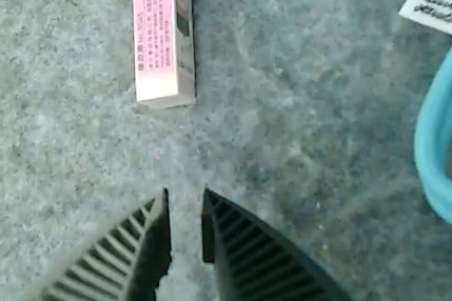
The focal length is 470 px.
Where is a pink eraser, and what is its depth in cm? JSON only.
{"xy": [162, 18], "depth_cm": 15.0}
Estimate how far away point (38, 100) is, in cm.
18.1
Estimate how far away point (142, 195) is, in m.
0.16
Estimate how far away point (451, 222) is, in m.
0.12
